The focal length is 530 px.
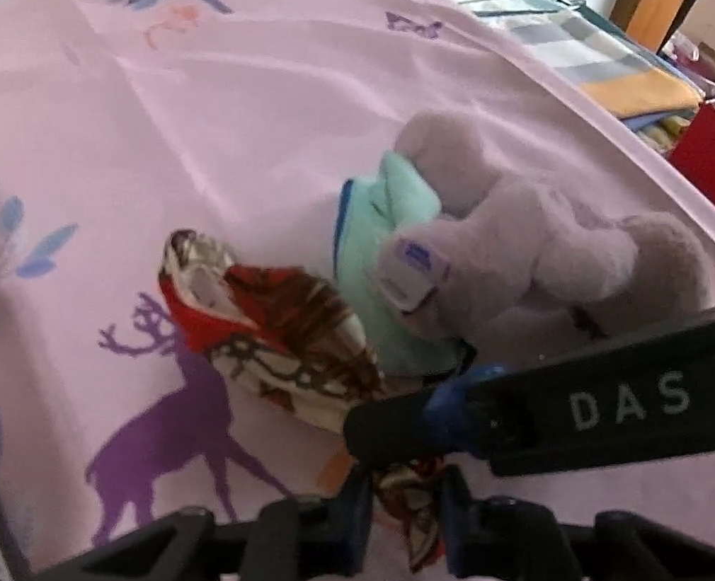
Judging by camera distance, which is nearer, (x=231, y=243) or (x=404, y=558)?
(x=404, y=558)

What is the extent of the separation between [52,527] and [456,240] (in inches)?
6.87

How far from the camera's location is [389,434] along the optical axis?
0.377 feet

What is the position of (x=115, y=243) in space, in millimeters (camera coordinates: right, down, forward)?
(-114, -24, 230)

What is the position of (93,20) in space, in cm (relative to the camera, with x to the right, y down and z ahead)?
(-22.8, -23.3, 36.6)

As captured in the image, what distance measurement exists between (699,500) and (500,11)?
0.680 meters

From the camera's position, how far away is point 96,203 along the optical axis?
0.244m

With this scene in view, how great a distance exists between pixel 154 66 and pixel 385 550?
0.324 metres

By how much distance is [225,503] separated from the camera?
0.551 ft

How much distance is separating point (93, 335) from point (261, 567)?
6.43 inches

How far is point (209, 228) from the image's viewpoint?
0.237 m

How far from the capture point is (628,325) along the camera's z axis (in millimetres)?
190

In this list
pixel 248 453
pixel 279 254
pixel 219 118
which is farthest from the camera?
pixel 219 118

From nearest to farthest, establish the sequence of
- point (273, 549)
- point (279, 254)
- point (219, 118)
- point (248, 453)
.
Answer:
1. point (273, 549)
2. point (248, 453)
3. point (279, 254)
4. point (219, 118)

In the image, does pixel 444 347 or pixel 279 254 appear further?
pixel 279 254

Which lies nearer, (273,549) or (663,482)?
(273,549)

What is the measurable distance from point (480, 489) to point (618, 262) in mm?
95

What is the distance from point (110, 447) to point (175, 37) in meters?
0.301

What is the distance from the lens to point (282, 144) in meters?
0.276

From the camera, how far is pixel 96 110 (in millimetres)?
290

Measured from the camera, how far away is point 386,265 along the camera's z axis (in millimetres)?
170

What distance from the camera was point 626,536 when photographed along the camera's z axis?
0.074m

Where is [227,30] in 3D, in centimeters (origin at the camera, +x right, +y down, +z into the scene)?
(-10.0, -19.5, 35.3)
